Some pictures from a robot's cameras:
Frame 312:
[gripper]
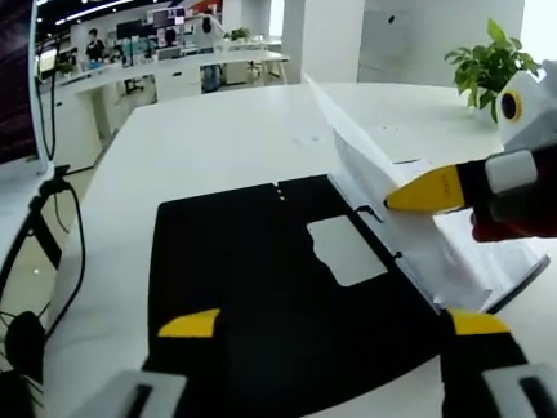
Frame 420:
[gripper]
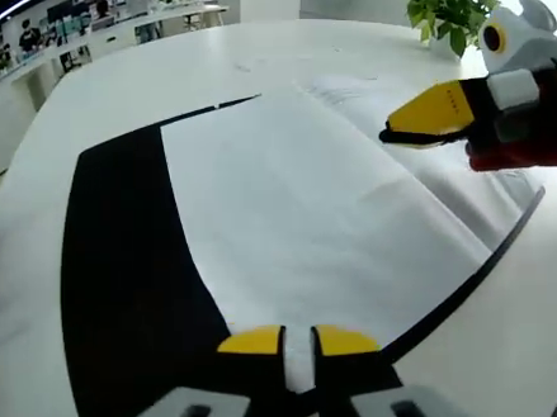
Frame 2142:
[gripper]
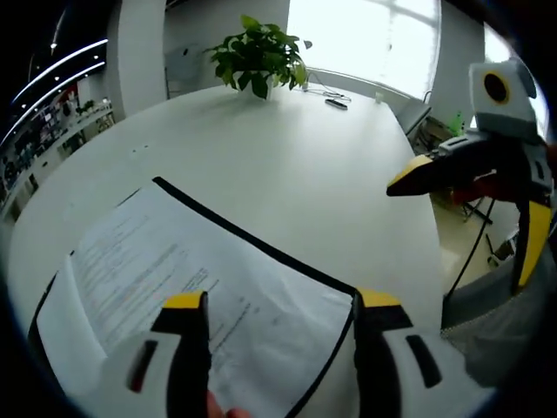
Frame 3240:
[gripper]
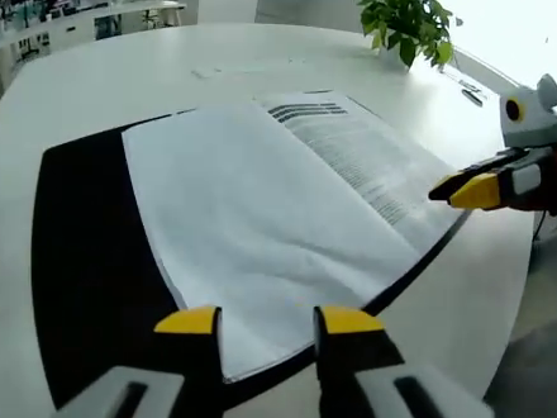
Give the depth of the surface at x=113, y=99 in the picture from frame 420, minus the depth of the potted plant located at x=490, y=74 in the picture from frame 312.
-22.8 centimetres.

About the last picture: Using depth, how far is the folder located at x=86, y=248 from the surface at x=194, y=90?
30.5 centimetres.

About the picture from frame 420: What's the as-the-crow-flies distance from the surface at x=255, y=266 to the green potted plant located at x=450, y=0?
93.6 centimetres.

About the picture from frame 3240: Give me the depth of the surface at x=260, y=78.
45.2 centimetres.

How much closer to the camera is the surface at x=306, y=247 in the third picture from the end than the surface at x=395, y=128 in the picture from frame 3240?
22.7 centimetres.

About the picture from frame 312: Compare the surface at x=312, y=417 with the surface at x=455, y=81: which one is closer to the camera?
The surface at x=312, y=417.

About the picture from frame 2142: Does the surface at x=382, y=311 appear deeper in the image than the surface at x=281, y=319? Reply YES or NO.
NO.

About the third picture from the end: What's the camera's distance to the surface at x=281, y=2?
224.3 centimetres.

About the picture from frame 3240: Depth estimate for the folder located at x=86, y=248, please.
17.0 centimetres.

